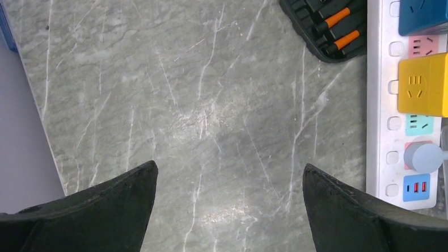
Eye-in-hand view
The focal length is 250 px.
Which of the white power strip or the yellow cube socket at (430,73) survives longer if the picture is cropped downward from its top?
the white power strip
Would moving the gripper right in the camera's view bring it closer to the white power strip?
yes
If someone wants the gripper to back off from the yellow cube socket, which way, left or right, should they move it in the camera's view?
left
To put the yellow cube socket dead centre, is aiming the camera a bit more to the left the correct fix?
no
To move the white power strip toward the frame edge it is already nearest, should the wrist yaw right or left?
left
